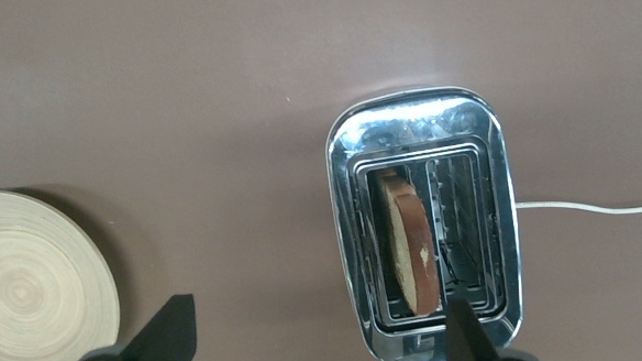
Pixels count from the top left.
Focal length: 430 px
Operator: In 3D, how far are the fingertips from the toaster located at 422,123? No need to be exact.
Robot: Approximately 22 centimeters
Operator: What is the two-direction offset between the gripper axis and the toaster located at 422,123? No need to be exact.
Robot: Right: 7 centimeters, up: 6 centimeters
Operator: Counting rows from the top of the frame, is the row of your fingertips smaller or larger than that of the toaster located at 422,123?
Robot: Larger
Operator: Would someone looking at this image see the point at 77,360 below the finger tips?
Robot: Yes
